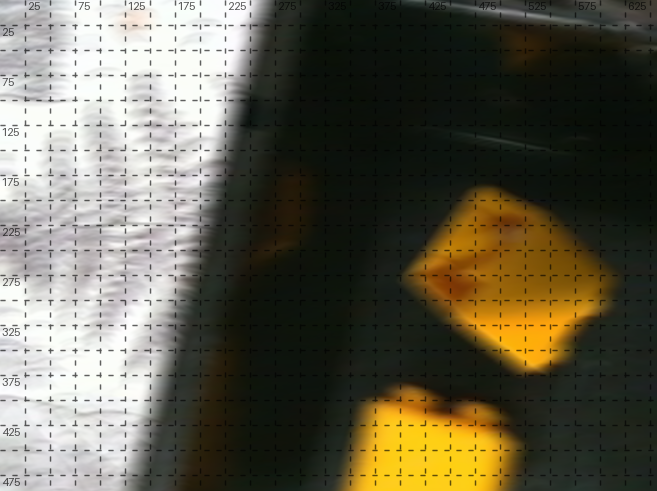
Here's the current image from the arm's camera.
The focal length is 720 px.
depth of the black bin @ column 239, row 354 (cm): 14.7
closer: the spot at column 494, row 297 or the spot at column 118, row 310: spot at column 494, row 297
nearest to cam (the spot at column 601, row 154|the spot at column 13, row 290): spot at column 601, row 154
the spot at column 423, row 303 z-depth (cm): 20.1
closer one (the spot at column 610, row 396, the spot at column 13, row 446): spot at column 610, row 396
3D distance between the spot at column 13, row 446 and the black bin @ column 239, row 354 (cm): 14.0
